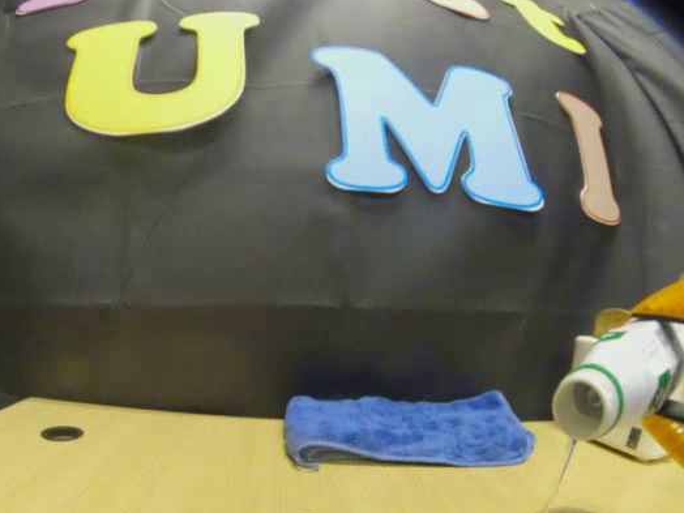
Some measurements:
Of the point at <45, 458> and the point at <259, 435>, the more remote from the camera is the point at <259, 435>.
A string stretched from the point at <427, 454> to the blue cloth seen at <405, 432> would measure 5.1 cm.
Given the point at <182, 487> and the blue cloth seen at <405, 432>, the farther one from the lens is the blue cloth seen at <405, 432>.
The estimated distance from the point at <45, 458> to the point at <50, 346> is 28.1 cm.
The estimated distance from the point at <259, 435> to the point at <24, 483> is 33.5 cm.
